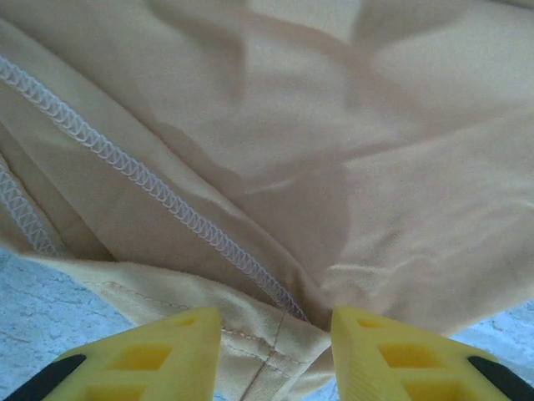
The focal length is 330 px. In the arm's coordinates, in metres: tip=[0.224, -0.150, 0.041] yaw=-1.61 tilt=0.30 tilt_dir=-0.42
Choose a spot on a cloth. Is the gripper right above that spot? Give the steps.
Cloth: pixel (279, 162)
Spot straight below the gripper: (267, 285)
Offset right in the image ≈ 0.004 m
Offset up in the image ≈ 0.044 m
Image right, in the arm's axes = (cos(yaw), sin(yaw)) = (cos(-1.61), sin(-1.61)) = (-0.039, -0.999)
Image up, in the arm's axes = (-sin(yaw), cos(yaw)) = (0.999, -0.039)
Move = offset right × image right + offset up × image up = 0.004 × (-0.039, -0.999) + 0.044 × (0.999, -0.039) = (0.044, -0.006) m
Goal = tip + move = (0.224, -0.150) + (0.044, -0.006) = (0.268, -0.156) m
Length of the move = √(0.044² + (-0.006)²) = 0.044 m
Lined up (within 0.02 m)? 0.044 ≥ 0.02, so no
